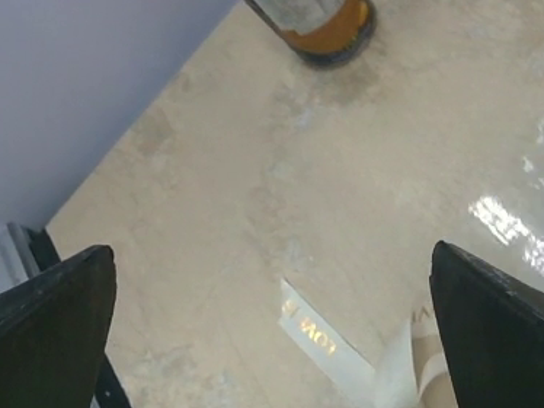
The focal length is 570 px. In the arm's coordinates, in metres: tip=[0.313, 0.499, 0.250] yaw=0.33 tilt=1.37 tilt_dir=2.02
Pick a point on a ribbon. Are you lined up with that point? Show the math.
Ribbon: at (349, 369)
Going straight down, the gripper lands at: (477, 372)
Error right in the picture: about -0.080 m
Error up in the picture: about 0.008 m
Picture right, in the arm's axes = (cos(yaw), sin(yaw)) = (cos(0.33), sin(0.33)) = (0.946, 0.324)
Picture up, in the arm's axes = (-sin(yaw), cos(yaw)) = (-0.324, 0.946)
Move = error right * picture right + error up * picture up = -0.080 * (0.946, 0.324) + 0.008 * (-0.324, 0.946) = (-0.078, -0.018) m
Goal = tip + move = (0.313, 0.499) + (-0.078, -0.018) = (0.235, 0.481) m
Distance to move = sqrt((-0.078)^2 + (-0.018)^2) = 0.080 m
Lined up (within 0.02 m)? 0.080 >= 0.02, so no
